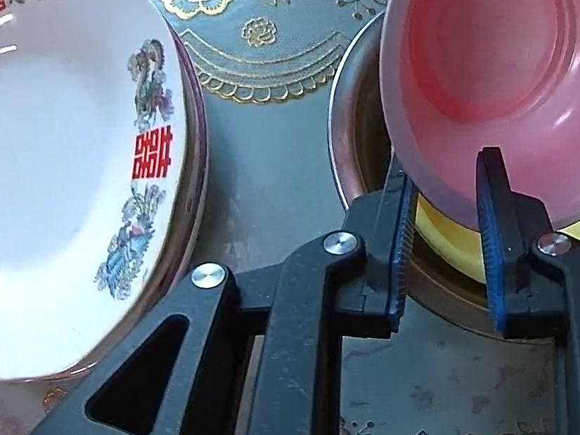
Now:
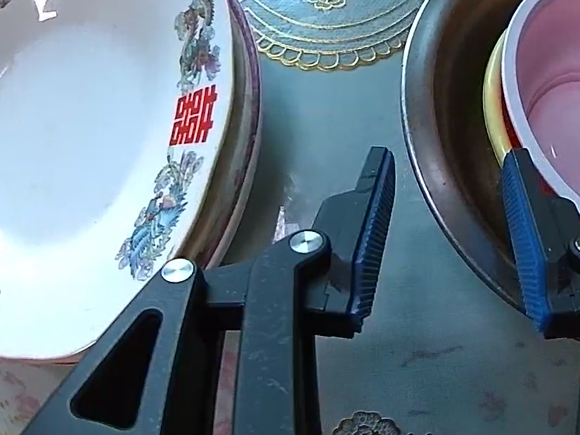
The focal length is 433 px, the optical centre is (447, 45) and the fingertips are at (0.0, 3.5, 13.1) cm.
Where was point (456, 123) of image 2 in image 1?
[377, 153]
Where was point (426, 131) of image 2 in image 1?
[350, 161]
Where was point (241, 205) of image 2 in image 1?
[195, 232]
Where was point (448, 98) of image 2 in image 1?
[369, 128]
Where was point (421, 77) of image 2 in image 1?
[347, 110]
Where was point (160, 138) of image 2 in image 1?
[122, 171]
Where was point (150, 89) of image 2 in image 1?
[105, 122]
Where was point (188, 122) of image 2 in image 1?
[148, 158]
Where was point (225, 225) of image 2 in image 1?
[183, 249]
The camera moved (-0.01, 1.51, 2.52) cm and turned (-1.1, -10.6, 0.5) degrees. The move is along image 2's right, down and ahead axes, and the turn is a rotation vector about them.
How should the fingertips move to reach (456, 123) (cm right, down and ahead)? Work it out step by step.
Same point in image 1: (377, 153)
Lens distortion: too large to triangulate
Estimated depth ≈ 14.3 cm
Right of the camera = (x − centre x) × depth ÷ focal length = (456 − 447) × 14.3 ÷ 433 = 0.3 cm
Down from the camera = (y − centre y) × depth ÷ focal length = (123 − 45) × 14.3 ÷ 433 = 2.6 cm
From the fingertips = (right, down, depth) − fingertips = (0.3, 2.6, 14.3) − (0.0, 3.5, 13.1) = (0.3, -0.9, 1.2) cm
If I closed now, would that point be between the fingertips? maybe
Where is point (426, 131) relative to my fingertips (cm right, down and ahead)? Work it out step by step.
Same point in image 1: (350, 161)
Lens distortion: too large to triangulate
Estimated depth ≈ 12.7 cm
Right of the camera = (x − centre x) × depth ÷ focal length = (426 − 447) × 12.7 ÷ 433 = -0.6 cm
Down from the camera = (y − centre y) × depth ÷ focal length = (131 − 45) × 12.7 ÷ 433 = 2.5 cm
From the fingertips = (right, down, depth) − fingertips = (-0.6, 2.5, 12.7) − (0.0, 3.5, 13.1) = (-0.6, -1.0, -0.4) cm
If I closed now, would that point be between the fingertips? yes
